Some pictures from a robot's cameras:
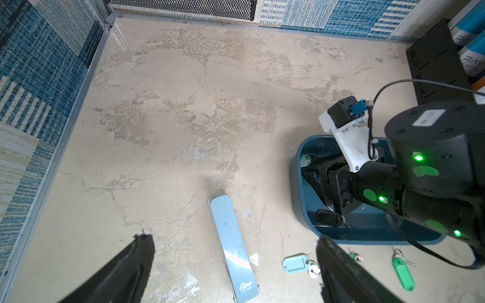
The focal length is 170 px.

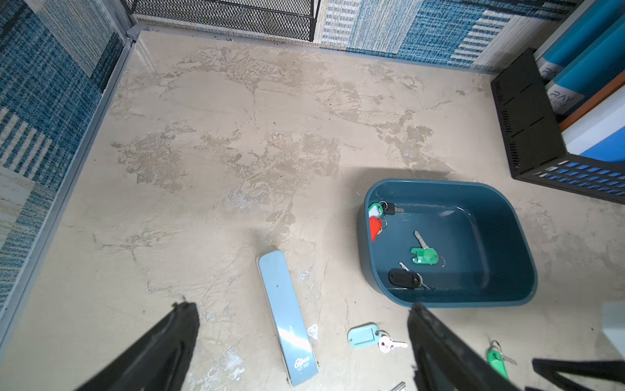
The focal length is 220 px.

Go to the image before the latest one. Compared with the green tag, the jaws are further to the left in the image.
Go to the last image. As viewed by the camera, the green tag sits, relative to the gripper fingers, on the right.
